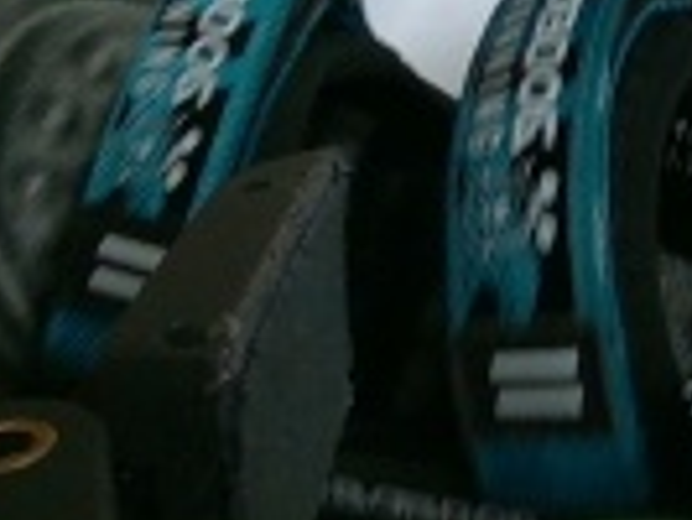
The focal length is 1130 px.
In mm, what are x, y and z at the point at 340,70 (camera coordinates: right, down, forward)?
(0, -26, 151)

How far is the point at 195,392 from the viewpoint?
0.07 meters

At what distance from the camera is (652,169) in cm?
11.6

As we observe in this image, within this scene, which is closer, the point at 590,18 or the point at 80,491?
the point at 80,491

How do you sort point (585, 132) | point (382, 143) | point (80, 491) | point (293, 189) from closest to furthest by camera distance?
point (80, 491), point (293, 189), point (585, 132), point (382, 143)

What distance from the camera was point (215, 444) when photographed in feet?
0.24

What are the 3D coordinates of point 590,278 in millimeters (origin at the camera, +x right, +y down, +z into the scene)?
(25, 2, 113)

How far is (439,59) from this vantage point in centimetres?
21.2

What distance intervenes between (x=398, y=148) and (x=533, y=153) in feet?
0.16

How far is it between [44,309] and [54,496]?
8.6cm

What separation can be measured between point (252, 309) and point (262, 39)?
7.1cm

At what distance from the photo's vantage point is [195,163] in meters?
0.14

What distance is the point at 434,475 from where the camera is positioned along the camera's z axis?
136mm

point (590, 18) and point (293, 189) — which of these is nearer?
point (293, 189)

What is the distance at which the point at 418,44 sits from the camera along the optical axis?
213mm

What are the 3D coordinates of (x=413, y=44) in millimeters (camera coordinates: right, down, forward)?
(13, -41, 213)

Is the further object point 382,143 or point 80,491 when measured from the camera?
point 382,143

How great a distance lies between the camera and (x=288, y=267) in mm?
85

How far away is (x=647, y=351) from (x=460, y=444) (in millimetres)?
30

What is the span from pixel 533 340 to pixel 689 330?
5.9 centimetres

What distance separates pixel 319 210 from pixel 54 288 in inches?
2.56

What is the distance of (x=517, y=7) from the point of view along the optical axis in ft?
0.42

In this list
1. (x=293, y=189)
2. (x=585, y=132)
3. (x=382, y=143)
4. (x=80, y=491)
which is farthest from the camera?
(x=382, y=143)
